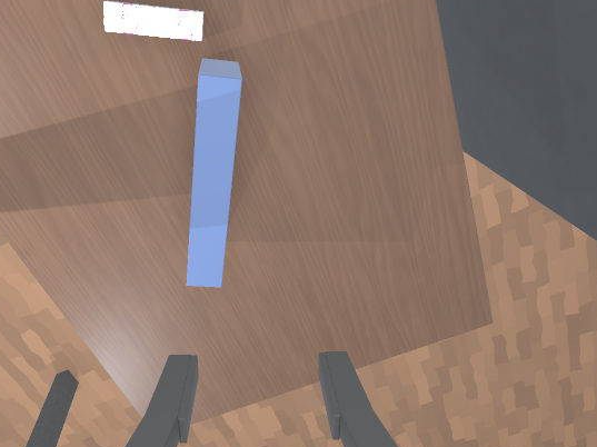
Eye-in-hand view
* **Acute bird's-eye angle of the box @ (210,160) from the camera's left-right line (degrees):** 81°
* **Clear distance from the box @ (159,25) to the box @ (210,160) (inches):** 0.7 in
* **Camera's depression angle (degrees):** 61°
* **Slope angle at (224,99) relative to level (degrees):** 0°
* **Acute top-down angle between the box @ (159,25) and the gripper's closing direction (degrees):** 7°
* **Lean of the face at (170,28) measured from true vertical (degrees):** 90°
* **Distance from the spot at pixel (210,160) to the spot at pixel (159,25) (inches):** 5.8 in
